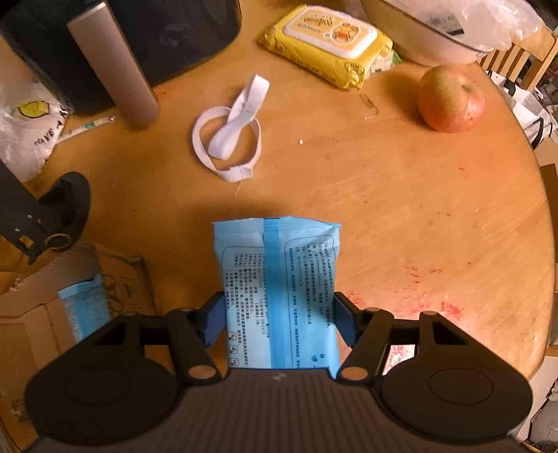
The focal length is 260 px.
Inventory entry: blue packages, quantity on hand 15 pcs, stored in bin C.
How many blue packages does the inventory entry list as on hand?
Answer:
15 pcs
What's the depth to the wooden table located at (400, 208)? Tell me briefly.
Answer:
8.6 in, roughly.
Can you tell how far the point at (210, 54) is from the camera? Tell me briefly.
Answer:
9.1 in or so.
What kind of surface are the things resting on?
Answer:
They are on a wooden tabletop.
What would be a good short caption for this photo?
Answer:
Gripper reaching for a blue package
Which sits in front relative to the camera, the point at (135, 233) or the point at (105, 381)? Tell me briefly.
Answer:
The point at (105, 381) is closer to the camera.
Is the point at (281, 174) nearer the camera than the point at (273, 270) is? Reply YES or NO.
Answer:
NO
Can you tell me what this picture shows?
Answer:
A black gripper is positioned around a light blue package with a white lined panel on a wooden table, with a white strap-like loop, a yellow packet, a reddish round fruit and a cardboard box nearby.
